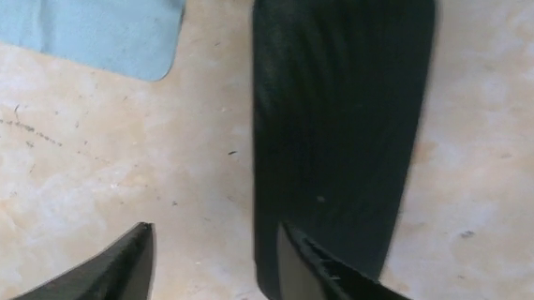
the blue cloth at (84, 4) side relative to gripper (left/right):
left
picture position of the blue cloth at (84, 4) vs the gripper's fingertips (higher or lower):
higher
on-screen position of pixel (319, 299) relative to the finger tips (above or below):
below
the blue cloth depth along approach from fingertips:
3.7 inches
